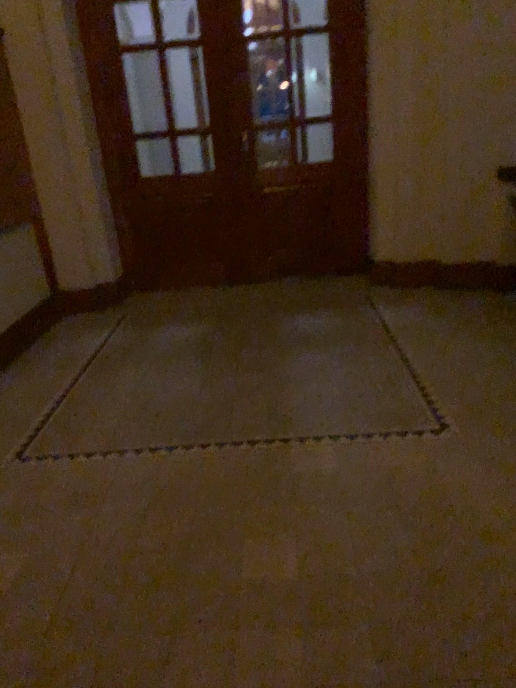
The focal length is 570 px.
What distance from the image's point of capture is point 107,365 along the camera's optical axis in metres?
3.86

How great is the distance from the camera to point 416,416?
2.85m

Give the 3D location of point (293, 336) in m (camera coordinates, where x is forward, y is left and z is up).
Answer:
(4.08, -0.26, 0.00)

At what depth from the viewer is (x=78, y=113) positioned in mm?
4711

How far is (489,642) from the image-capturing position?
1.61 m

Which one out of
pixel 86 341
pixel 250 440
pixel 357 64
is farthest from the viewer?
pixel 357 64

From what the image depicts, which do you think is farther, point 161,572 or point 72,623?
point 161,572

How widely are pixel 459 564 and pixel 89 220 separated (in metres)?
4.11

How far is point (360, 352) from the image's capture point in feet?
12.1

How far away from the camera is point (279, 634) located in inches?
67.2

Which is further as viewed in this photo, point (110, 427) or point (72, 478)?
point (110, 427)

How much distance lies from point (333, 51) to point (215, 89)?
3.40 feet

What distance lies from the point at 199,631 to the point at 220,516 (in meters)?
0.55

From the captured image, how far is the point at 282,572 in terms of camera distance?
1937 mm

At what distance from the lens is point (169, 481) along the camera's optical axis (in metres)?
2.51

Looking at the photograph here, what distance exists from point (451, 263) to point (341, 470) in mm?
2838

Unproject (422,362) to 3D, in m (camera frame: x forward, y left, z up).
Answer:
(3.44, -1.00, -0.16)

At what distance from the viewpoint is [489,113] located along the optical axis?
167 inches

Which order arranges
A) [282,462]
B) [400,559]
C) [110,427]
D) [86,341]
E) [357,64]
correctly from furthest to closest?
[357,64], [86,341], [110,427], [282,462], [400,559]

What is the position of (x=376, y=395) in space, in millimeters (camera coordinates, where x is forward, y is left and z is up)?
(3104, -652, -320)

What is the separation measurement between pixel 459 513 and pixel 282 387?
136 centimetres

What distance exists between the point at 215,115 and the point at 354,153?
127cm

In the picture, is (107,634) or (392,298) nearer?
(107,634)
